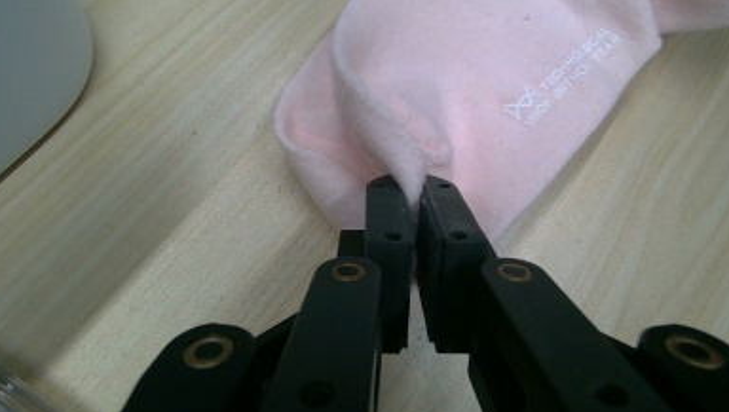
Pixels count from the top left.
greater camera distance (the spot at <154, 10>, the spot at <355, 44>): The spot at <154, 10>.
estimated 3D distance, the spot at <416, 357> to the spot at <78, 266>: 9 cm.
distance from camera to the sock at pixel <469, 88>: 12 cm.
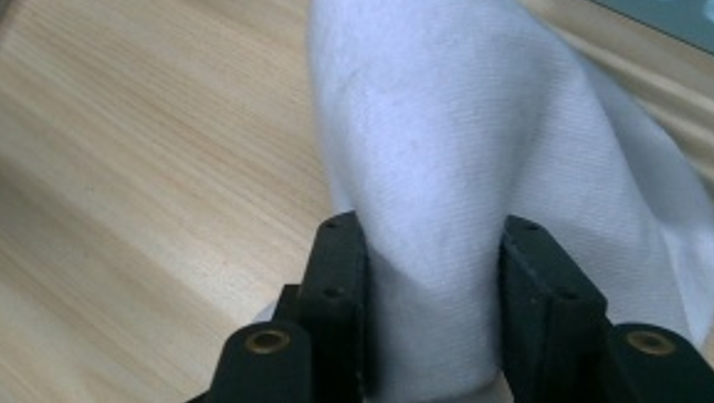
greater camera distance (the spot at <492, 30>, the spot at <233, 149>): The spot at <233, 149>.
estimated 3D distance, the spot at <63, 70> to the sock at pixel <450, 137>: 16 cm.
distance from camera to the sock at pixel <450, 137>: 8 cm.
